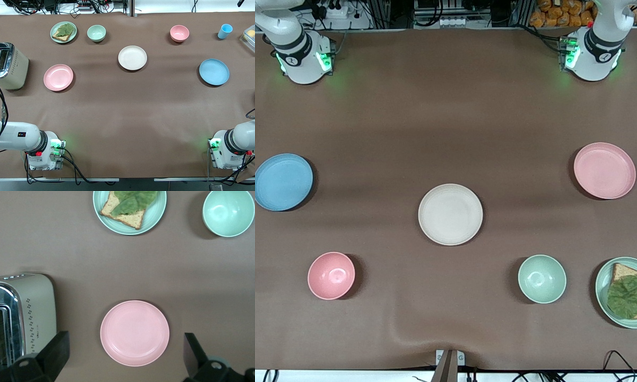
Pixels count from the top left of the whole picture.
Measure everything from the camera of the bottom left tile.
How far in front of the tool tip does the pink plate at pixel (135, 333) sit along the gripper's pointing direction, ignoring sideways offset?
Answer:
39.5cm.
